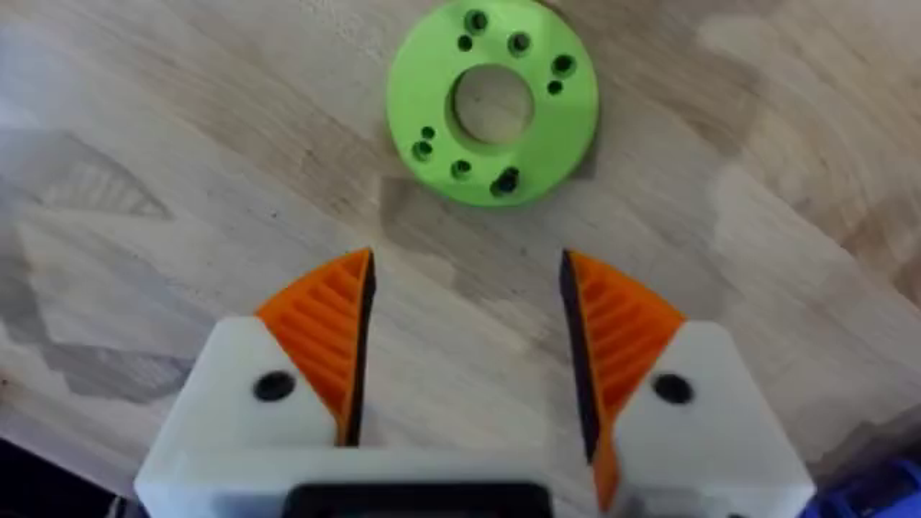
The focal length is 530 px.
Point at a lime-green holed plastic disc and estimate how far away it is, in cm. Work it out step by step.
Pixel: (507, 33)
Endpoints: (387, 103), (597, 103)
Span in pixels = 597 - 387 = 210 px
Actual span ≈ 8.8 cm
Depth = focal length × actual span / span in pixels = 530 × 8.8 / 210 = 22.2 cm
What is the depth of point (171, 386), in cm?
34.3
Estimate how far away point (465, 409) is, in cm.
32.2
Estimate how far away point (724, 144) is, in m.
0.24
